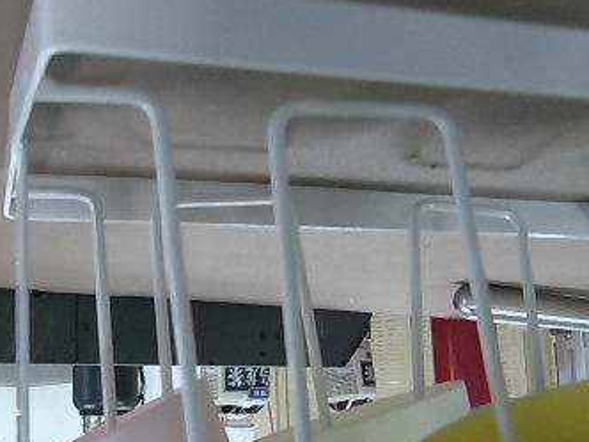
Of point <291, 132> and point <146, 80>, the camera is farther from point <291, 132>.
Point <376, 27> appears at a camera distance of 15.7 cm.
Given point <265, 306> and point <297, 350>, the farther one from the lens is point <265, 306>.
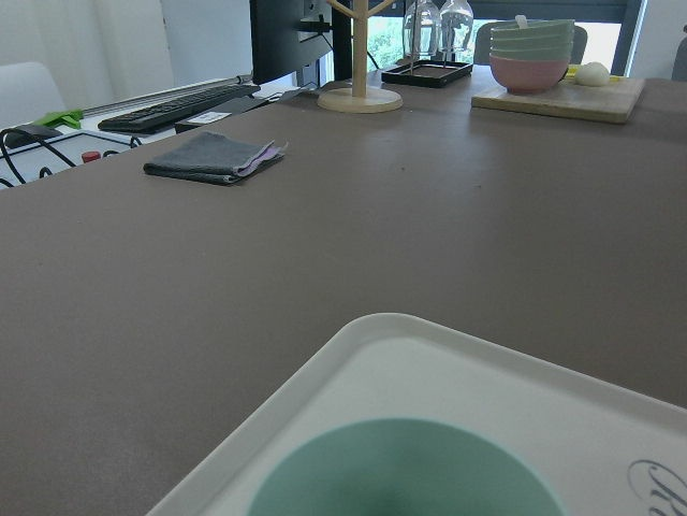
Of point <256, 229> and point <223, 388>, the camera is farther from point <256, 229>.
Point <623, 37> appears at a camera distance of 210.3 cm.
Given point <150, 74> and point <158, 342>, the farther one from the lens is point <150, 74>.
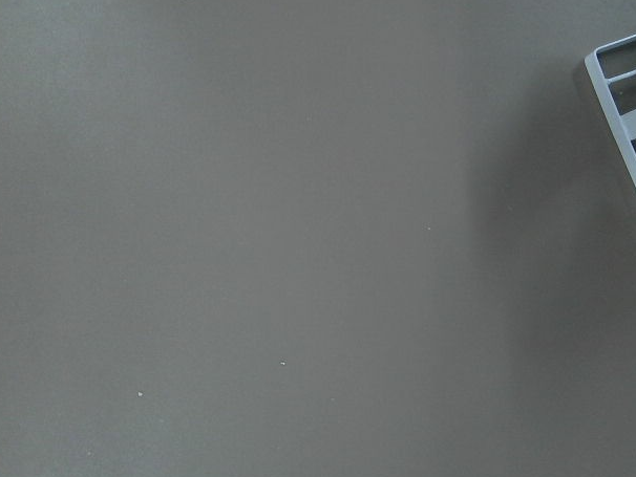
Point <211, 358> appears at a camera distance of 36.9 cm.
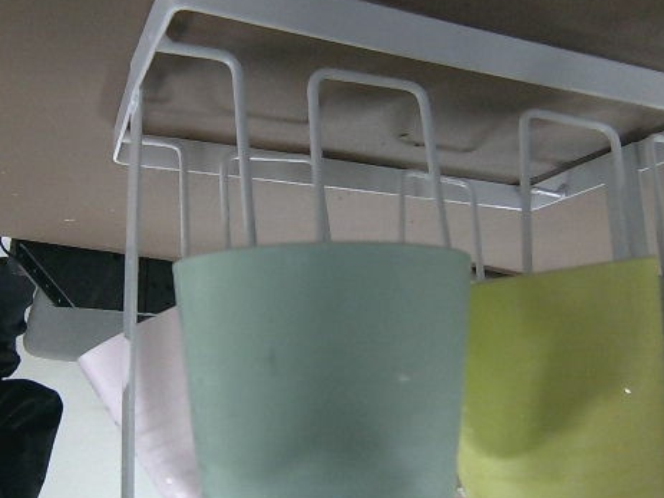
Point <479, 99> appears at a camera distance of 26.5 cm.
